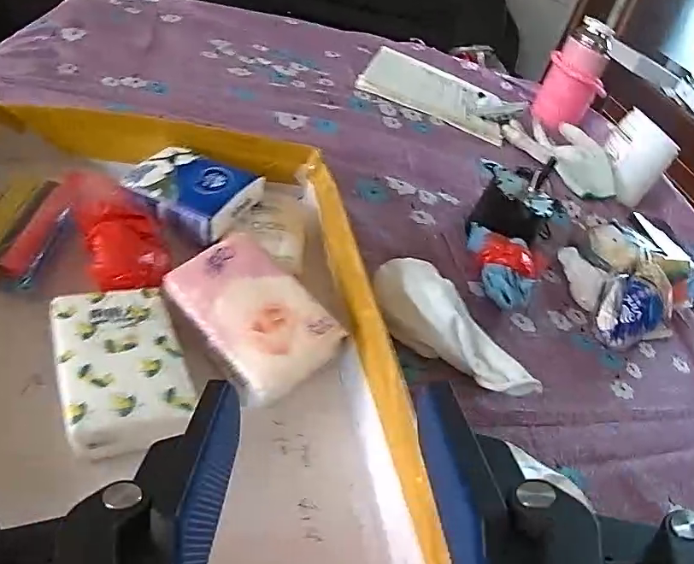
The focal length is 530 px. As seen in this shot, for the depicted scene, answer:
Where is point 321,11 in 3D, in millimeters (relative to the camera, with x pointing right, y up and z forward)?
(-73, 826, 1458)

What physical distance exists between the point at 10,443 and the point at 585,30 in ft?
2.650

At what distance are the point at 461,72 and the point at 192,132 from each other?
55.6 centimetres

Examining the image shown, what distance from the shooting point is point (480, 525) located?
0.071 meters

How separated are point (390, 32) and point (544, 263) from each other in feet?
4.452

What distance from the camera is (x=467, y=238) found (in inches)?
16.30

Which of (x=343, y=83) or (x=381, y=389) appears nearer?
(x=381, y=389)

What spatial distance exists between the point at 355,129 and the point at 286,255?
0.243 m

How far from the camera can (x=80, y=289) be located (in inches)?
9.75

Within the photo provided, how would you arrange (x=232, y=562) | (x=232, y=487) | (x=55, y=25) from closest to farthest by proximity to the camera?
(x=232, y=562)
(x=232, y=487)
(x=55, y=25)

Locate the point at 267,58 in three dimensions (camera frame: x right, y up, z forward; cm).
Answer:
(-9.5, 26.7, 58.4)

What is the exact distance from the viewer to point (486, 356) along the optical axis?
0.288 metres

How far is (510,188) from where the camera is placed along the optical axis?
1.285ft

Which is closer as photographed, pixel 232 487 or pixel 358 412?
pixel 232 487

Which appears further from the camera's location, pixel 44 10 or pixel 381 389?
pixel 44 10

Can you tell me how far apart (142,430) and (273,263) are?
10.9 cm

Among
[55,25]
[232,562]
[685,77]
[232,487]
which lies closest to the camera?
[232,562]

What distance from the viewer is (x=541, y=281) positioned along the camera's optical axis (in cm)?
40.9

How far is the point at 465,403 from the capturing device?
28.5 cm

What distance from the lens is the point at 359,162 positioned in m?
0.447

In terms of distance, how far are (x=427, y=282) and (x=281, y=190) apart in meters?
0.123

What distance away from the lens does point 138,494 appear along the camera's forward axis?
0.073 metres

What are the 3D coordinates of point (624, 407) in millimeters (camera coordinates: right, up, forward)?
(195, -89, 326)
